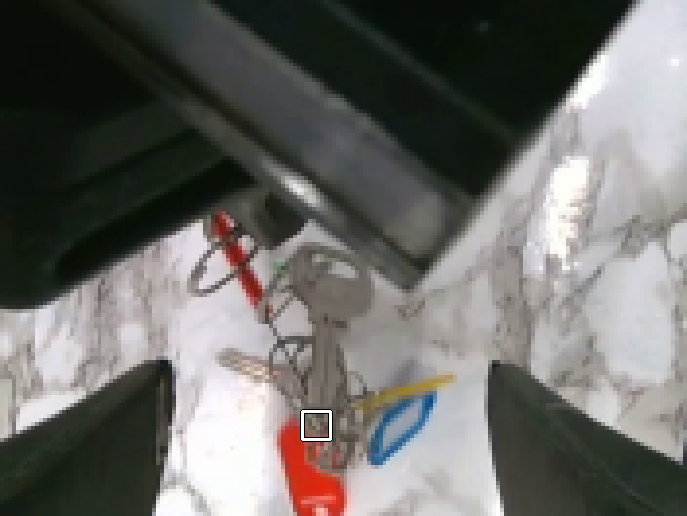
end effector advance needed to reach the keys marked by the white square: 6.4 cm
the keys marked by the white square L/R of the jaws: left
